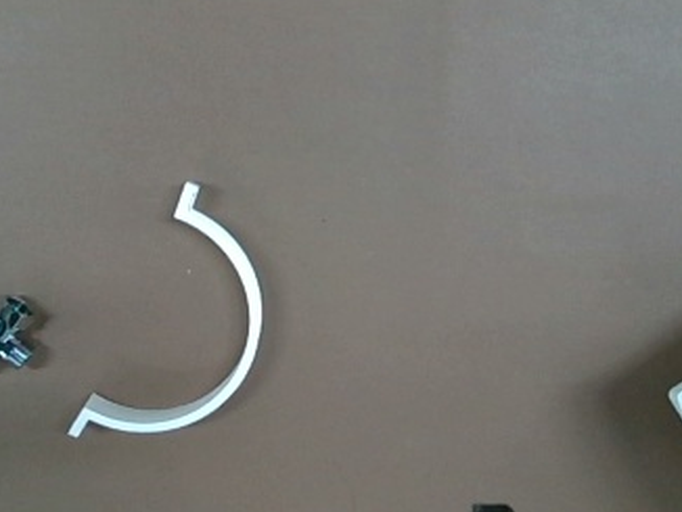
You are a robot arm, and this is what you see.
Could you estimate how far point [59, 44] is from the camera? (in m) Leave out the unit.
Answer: 0.531
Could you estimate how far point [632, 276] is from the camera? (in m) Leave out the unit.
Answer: 0.579
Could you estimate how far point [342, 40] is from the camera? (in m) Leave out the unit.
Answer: 0.543
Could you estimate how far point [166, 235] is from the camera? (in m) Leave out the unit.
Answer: 0.553
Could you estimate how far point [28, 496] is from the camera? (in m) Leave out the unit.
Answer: 0.572
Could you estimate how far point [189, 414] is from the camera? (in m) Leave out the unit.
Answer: 0.558
